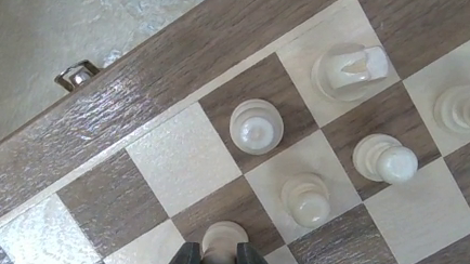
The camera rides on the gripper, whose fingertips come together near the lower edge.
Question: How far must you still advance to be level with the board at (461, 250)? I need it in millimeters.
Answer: 9

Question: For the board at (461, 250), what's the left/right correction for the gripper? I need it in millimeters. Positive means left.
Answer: -86

